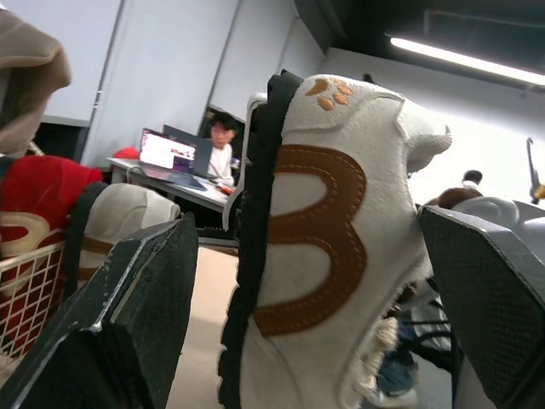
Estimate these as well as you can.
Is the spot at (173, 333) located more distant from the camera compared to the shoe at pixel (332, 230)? no
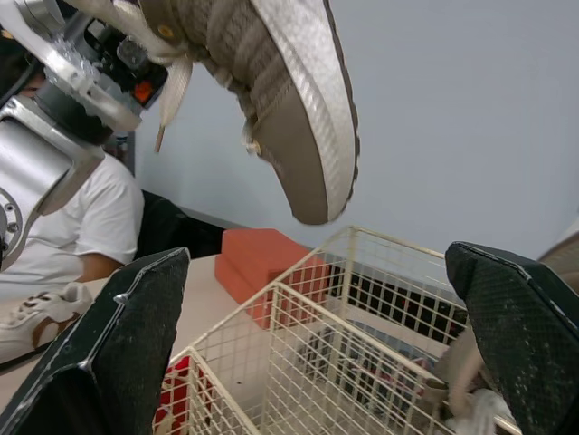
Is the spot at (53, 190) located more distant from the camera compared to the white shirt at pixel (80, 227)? no
